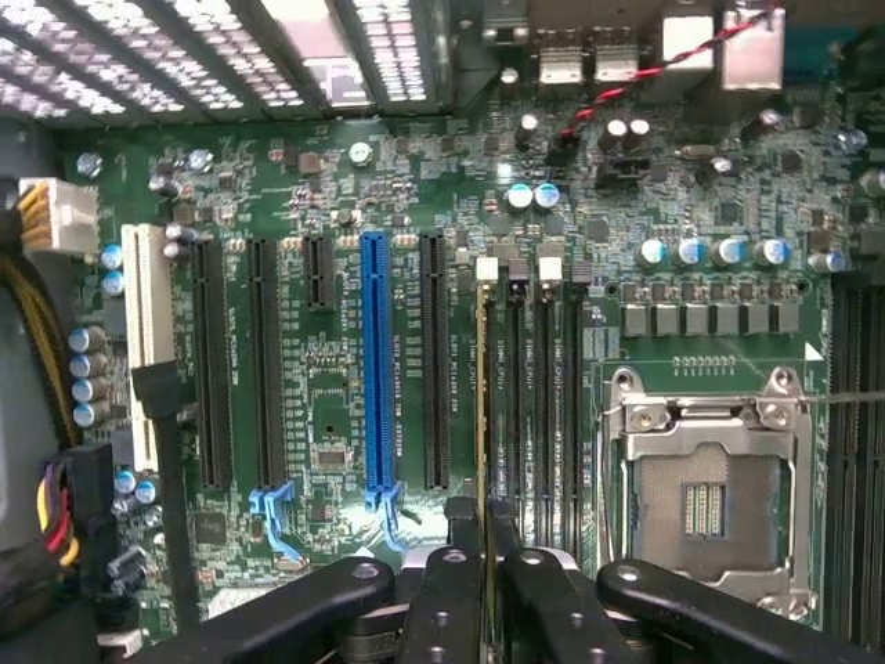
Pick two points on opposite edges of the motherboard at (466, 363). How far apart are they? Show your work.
Physical size ~ 26.5 cm
Opposite edges: (101, 373), (829, 354)
Apparent size = sqrt((829 - 101)**2 + (373 - 354)**2) = 728 px
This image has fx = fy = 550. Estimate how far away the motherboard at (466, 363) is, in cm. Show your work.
Depth = focal length * physical size / apparent size = 550 * 26.5 / 728 = 20.0 cm
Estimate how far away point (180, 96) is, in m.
0.172
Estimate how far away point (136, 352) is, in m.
0.186
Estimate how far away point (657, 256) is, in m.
0.184
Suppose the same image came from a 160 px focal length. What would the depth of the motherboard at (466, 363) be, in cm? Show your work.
Depth = focal length * physical size / apparent size = 160 * 26.5 / 728 = 5.8 cm
